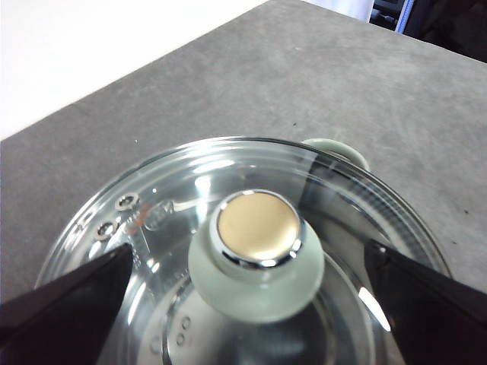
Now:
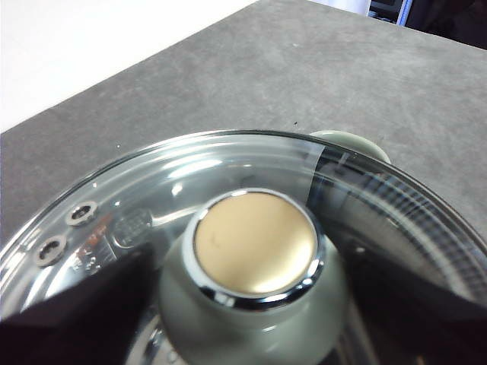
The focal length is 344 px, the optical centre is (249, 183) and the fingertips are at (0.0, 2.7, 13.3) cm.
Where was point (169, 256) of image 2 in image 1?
[198, 233]
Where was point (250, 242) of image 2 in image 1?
[255, 226]
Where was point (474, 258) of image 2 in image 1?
[425, 247]
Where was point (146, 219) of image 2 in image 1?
[169, 207]
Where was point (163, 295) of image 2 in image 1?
[194, 260]
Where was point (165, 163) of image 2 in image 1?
[187, 163]
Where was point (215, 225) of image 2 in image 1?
[232, 214]
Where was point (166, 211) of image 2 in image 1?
[188, 199]
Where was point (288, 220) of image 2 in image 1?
[282, 213]
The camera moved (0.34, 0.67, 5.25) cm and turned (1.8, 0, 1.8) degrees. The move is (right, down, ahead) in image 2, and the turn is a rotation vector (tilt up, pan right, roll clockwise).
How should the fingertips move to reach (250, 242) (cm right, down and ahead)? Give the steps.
In image 1: (255, 226)
Lens distortion: small
Corrected for the turn = (255, 226) rotated by (-1.8, 0, -1.8) degrees = (257, 237)
Parallax in x = 257 - 250 = 7 px, too small to triangulate
Estimated depth ≈ 11.1 cm
Right of the camera = (x - centre x) · depth / focal length = (250 - 249) · 11.1 / 344 = 0.0 cm
Down from the camera = (y - centre y) · depth / focal length = (242 - 183) · 11.1 / 344 = 1.9 cm
Offset = (right, down, depth) - fingertips = (0.0, 1.9, 11.1) - (0.0, 2.7, 13.3) = (0.0, -0.8, -2.2) cm
Between the fingers? maybe
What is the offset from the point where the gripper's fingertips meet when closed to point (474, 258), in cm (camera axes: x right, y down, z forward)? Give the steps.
In image 1: (425, 247)
Lens distortion: small
Corrected for the turn = (425, 247) rotated by (-1.8, 0, -1.8) degrees = (428, 253)
Parallax in x = 428 - 474 = -46 px
Pixels from centre = 428 - 249 = 179 px
Depth = (focal length · move right - pixels from centre · move ahead) / parallax = (344 · 0.34 - 179 · 5.25) / (-46) = (116.96 - 939.75) / (-46) = -822.79 / (-46) = 17.9 cm
Right of the camera = (x - centre x) · depth / focal length = (474 - 249) · 17.9 / 344 = 11.7 cm
Down from the camera = (y - centre y) · depth / focal length = (258 - 183) · 17.9 / 344 = 3.9 cm
Offset = (right, down, depth) - fingertips = (11.7, 3.9, 17.9) - (0.0, 2.7, 13.3) = (11.7, 1.2, 4.6) cm
Between the fingers? no
